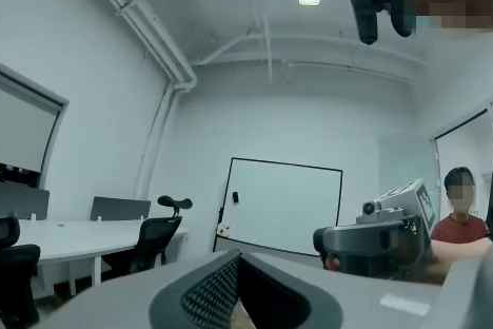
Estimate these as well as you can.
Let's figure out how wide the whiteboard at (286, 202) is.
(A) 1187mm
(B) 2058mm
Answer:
(A) 1187mm
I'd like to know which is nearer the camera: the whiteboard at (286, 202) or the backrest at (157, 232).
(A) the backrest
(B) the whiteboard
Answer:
(A) the backrest
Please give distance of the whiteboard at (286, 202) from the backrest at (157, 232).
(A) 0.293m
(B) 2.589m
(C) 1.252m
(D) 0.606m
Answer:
(C) 1.252m
